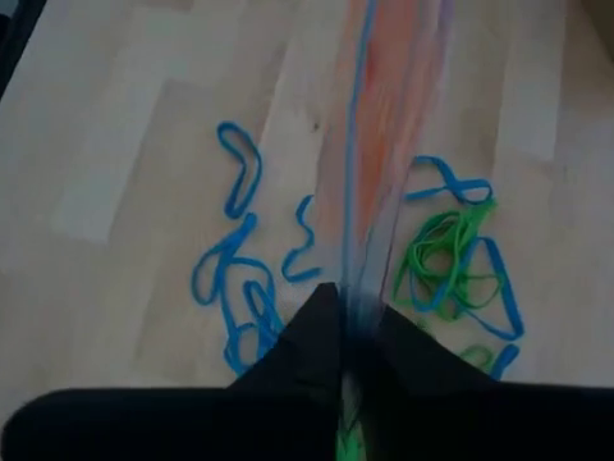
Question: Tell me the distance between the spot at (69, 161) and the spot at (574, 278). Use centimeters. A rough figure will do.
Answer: 37

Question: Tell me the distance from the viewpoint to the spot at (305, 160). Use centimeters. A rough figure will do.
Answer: 31

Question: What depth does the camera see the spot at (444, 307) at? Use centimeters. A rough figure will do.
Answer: 28

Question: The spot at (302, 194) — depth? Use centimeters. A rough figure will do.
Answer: 30

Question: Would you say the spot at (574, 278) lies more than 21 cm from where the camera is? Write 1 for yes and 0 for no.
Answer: 1

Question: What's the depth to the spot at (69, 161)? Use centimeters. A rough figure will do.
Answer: 30

